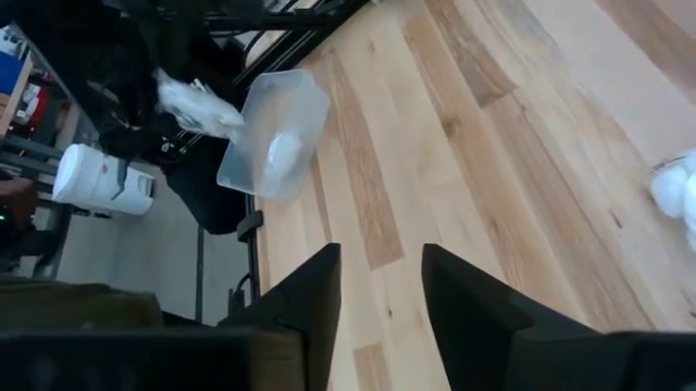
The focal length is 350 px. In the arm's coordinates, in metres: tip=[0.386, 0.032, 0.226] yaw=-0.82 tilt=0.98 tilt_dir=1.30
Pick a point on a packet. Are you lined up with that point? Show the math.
Packet: pixel (673, 190)
Spot straight below the gripper: (544, 318)
Offset right in the picture ≈ 0.098 m
Offset up in the picture ≈ 0.071 m
Picture right, in the arm's axes = (cos(yaw), sin(yaw)) = (cos(-0.82), sin(-0.82)) = (0.682, -0.731)
Picture up, in the arm's axes = (-sin(yaw), cos(yaw)) = (0.731, 0.682)
Move = offset right × picture right + offset up × picture up = 0.098 × (0.682, -0.731) + 0.071 × (0.731, 0.682) = (0.119, -0.023) m
Goal = tip + move = (0.386, 0.032) + (0.119, -0.023) = (0.505, 0.009) m
Length of the move = √(0.119² + (-0.023)²) = 0.121 m
Lined up (within 0.02 m)? 0.121 ≥ 0.02, so no
